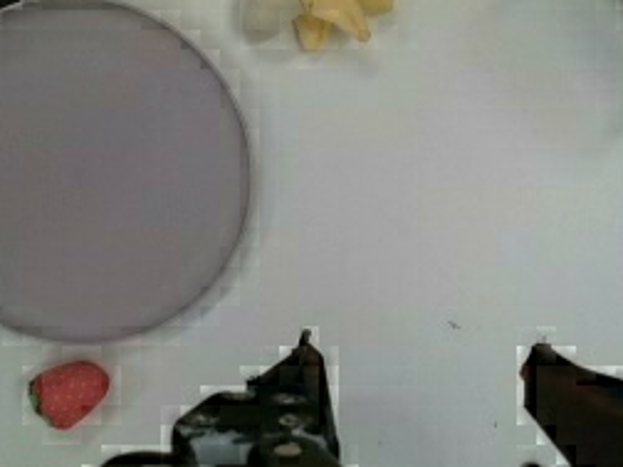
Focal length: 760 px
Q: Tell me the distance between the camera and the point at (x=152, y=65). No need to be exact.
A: Somewhere near 535 mm.
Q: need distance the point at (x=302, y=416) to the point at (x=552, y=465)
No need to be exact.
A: That's roughly 479 mm.
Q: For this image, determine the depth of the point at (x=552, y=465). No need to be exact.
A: 550 mm or so.
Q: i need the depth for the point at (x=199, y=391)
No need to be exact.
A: It's 541 mm away.
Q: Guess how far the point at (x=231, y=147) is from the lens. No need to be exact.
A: 537 mm or so.
